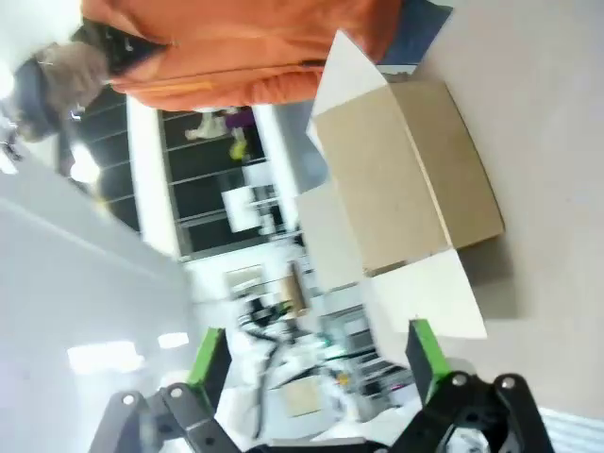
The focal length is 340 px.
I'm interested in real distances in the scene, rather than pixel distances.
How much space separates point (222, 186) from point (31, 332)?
4.353 meters

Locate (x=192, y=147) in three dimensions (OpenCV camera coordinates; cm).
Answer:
(-197.0, -157.0, 574.4)

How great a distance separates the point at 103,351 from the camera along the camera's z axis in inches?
94.64

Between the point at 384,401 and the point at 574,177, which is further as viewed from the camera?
the point at 384,401

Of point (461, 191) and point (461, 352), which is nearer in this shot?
point (461, 191)

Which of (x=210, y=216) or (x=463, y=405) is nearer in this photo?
(x=463, y=405)

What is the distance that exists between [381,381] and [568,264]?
6.992 ft

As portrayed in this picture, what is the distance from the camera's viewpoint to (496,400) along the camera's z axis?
0.280ft

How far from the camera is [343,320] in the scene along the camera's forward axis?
2.328 meters

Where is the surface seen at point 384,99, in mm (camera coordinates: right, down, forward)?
(114, -191, 445)

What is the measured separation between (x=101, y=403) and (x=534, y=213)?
283.8 centimetres

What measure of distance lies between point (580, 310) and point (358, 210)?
0.360 m

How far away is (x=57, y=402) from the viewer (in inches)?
62.84

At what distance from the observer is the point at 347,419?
226.8cm

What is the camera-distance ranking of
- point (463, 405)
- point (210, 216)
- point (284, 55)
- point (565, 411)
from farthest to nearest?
point (210, 216)
point (284, 55)
point (565, 411)
point (463, 405)

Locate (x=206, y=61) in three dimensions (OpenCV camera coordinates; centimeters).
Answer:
(-17.7, -31.6, 54.9)

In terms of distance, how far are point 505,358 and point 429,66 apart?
1.598 feet

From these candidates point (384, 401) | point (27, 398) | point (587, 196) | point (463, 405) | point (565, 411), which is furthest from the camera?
point (384, 401)

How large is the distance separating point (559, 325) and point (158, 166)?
5.626 meters

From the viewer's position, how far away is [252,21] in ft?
1.645

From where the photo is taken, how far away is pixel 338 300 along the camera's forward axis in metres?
3.364

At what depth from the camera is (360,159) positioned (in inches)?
20.18

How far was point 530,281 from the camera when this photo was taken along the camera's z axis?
0.386 metres
